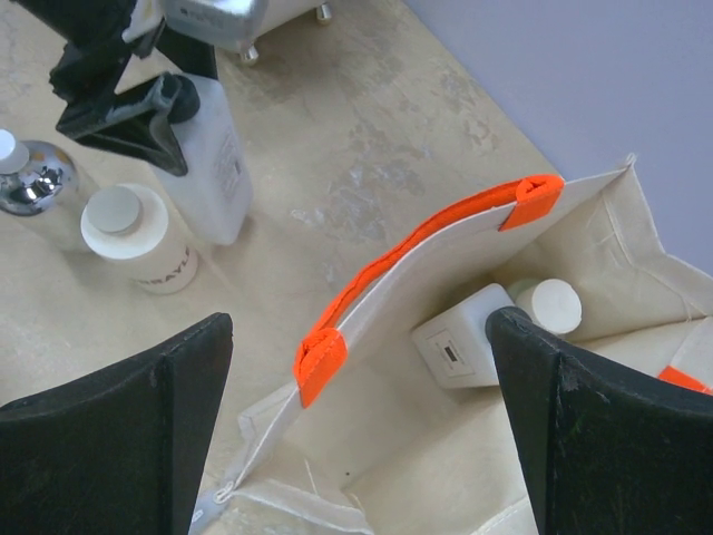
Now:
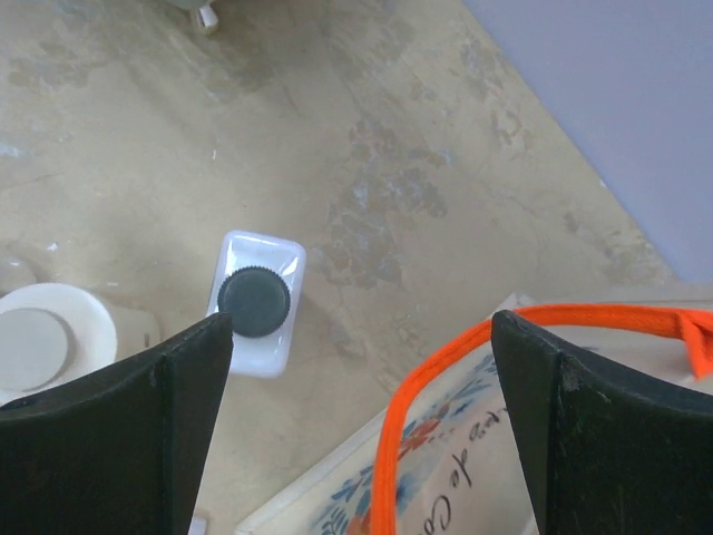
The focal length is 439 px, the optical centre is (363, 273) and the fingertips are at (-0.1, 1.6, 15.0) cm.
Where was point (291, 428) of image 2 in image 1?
[288, 343]
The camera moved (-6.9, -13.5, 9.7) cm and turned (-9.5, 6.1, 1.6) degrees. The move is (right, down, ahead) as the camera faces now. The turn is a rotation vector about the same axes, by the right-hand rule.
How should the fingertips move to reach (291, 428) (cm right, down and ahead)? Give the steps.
Match in image 1: (288, 343)
Lens distortion: small
Without the rotation = (288, 343) rotated by (9.5, -6.1, -1.6) degrees = (241, 273)
Disparity in y = 273 - 428 = -155 px
Pixels from centre = 273 - 273 = 0 px
Depth = (focal length * move down - pixels from centre * move ahead) / disparity = (439 * (-13.5) - 0 * 9.7) / (-155) = (-5926.5 - 0) / (-155) = -5926.5 / (-155) = 38.2 cm
Right of the camera = (x - centre x) * depth / focal length = (291 - 363) * 38.2 / 439 = -6.3 cm
Down from the camera = (y - centre y) * depth / focal length = (428 - 273) * 38.2 / 439 = 13.5 cm
From the fingertips = (right, down, depth) - fingertips = (-6.3, 13.5, 38.2) - (-0.1, 1.6, 15.0) = (-6.2, 11.9, 23.2) cm
Is that point where the fingertips would close? no
